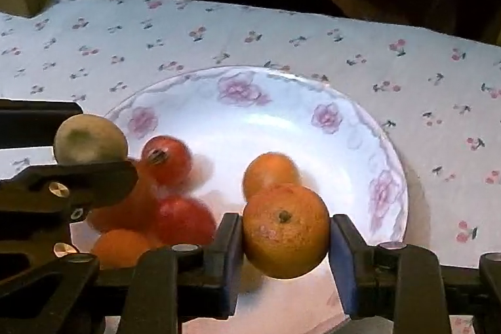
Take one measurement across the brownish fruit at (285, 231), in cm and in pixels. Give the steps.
Real span ~ 2.8 cm
Opposite edges: (285, 184), (285, 278)
Span in pixels = 278 - 184 = 94 px
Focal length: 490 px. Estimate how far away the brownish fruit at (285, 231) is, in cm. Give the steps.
Depth = focal length * real span / span in pixels = 490 * 2.8 / 94 = 14.6 cm
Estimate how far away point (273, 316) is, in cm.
21.0
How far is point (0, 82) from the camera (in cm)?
34.0
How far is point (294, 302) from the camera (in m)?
0.21
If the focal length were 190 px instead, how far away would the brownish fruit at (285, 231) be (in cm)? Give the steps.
Depth = focal length * real span / span in pixels = 190 * 2.8 / 94 = 5.7 cm
